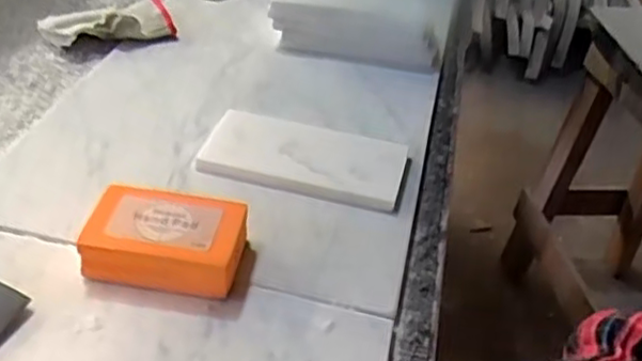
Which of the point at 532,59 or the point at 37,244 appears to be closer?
the point at 37,244

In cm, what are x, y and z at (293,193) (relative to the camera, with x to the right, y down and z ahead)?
(-2.0, 1.0, 52.1)

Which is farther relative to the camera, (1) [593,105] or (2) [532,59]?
(2) [532,59]

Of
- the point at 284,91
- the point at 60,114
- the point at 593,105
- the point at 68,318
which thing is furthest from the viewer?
the point at 593,105

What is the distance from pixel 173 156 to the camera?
55.7cm

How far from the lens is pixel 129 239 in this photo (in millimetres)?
422

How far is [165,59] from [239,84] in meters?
0.092

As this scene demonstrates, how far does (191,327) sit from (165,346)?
0.79 inches

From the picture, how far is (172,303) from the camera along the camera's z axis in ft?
1.403

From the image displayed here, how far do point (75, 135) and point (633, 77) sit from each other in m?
0.886

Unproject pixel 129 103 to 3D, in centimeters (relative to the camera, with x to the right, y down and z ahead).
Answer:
(-16.5, -6.7, 61.1)

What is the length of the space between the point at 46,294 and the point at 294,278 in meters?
0.150

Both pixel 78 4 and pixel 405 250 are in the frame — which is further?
pixel 78 4

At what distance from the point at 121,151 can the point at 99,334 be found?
0.192 m

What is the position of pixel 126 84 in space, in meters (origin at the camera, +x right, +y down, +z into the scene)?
(-0.175, -0.086, 0.638)

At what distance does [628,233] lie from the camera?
1562 millimetres

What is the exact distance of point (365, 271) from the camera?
0.458 m

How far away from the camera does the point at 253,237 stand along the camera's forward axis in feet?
1.595

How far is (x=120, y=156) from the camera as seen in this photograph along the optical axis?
21.82 inches

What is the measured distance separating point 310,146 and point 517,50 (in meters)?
1.858

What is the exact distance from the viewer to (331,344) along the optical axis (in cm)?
41.5

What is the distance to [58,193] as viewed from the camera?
51.0cm

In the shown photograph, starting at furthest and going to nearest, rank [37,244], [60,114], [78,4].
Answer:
[78,4] > [60,114] > [37,244]
